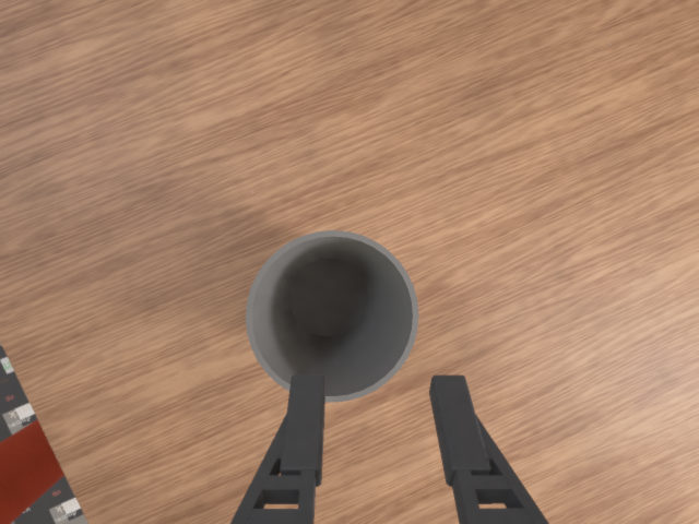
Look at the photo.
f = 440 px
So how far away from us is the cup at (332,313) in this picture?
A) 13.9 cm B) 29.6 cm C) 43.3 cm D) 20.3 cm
B
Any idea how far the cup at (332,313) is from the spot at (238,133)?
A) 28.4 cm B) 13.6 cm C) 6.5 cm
B
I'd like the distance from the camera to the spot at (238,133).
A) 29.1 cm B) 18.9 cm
A
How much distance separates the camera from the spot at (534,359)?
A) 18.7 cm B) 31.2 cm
B
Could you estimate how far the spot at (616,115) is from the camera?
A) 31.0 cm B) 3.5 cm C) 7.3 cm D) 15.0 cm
A
